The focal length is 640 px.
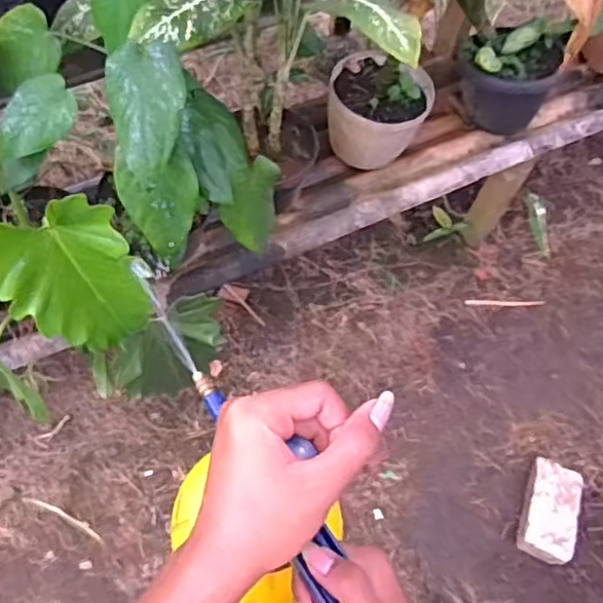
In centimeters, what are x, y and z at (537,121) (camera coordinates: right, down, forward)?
(61.1, -48.2, 173.6)

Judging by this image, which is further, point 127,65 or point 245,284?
point 245,284

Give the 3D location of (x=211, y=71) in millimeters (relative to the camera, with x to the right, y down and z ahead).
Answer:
(-320, -803, 2152)

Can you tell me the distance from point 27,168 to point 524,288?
144.8cm

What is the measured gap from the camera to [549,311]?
73.91 inches

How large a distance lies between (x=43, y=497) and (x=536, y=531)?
1078 millimetres

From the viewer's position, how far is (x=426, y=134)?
1605 mm

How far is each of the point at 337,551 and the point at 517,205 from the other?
1.775m

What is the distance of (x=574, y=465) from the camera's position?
1.669m

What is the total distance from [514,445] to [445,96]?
91.2 centimetres

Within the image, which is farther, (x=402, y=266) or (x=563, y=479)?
(x=402, y=266)

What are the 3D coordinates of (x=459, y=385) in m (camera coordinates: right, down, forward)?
(0.388, 0.204, 1.698)

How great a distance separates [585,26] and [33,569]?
4.712 feet

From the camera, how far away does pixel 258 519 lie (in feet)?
1.007

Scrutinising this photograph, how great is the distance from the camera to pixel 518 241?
2.021 meters

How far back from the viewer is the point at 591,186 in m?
2.149

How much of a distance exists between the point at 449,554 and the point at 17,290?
3.679ft

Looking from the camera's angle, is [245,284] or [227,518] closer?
[227,518]

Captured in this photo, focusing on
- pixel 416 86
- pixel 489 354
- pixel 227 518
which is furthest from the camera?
pixel 489 354

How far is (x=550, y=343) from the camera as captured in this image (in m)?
1.812

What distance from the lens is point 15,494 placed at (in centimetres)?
143.7

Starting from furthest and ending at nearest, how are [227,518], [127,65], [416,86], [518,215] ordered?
[518,215] → [416,86] → [127,65] → [227,518]

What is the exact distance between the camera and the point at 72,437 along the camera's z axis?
1.508m
